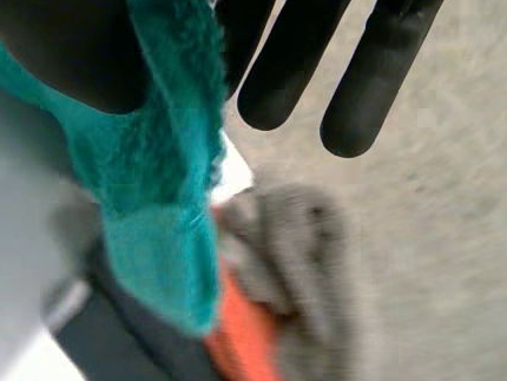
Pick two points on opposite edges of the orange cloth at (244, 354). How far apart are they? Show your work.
Actual size ≈ 4.3 cm
Edges: (216, 365), (272, 344)
Apparent size = √((272 − 216)² + (365 − 344)²) = 60 px
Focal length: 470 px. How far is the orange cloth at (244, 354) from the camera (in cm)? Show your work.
Depth = focal length × actual size / apparent size = 470 × 4.3 / 60 = 33.7 cm
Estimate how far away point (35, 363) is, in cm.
29.8
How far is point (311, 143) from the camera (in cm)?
71.0
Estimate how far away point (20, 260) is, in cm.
32.7
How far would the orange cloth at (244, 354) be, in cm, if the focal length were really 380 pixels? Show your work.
Depth = focal length × actual size / apparent size = 380 × 4.3 / 60 = 27.2 cm
